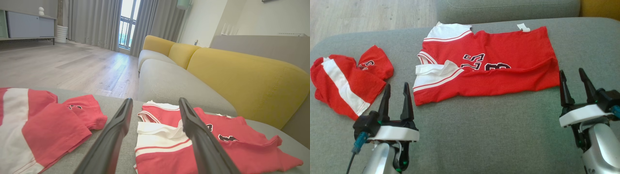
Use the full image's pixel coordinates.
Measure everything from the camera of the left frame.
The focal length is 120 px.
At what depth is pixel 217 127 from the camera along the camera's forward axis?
1.088 feet

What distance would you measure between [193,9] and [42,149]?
3.412m

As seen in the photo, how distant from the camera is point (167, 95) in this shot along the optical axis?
599 millimetres

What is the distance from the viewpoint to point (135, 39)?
3.338 m

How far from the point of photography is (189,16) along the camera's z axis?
2820 mm

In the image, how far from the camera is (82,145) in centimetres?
19.5

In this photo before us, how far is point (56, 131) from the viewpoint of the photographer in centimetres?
17.4

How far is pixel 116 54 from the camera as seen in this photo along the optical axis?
2994 mm

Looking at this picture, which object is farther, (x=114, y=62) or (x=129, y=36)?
(x=129, y=36)

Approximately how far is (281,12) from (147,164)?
6.010ft

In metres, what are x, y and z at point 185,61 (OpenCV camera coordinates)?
(0.441, -0.443, 1.697)

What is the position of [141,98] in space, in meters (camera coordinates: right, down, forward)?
(-0.084, 0.035, 0.724)

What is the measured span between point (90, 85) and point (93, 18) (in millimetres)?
2806

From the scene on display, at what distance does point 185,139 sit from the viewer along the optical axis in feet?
0.828

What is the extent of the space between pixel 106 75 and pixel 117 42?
2185 mm

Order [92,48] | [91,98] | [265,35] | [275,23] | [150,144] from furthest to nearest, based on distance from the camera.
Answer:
1. [92,48]
2. [275,23]
3. [265,35]
4. [91,98]
5. [150,144]

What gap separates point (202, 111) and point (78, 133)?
342mm

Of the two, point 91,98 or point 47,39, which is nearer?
point 91,98

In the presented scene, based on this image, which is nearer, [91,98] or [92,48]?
[91,98]

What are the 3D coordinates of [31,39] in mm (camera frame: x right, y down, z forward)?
(-2276, -971, 2048)

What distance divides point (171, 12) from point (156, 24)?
51.1cm

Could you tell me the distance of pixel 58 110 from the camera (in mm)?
187

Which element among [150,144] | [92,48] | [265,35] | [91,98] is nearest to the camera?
[150,144]
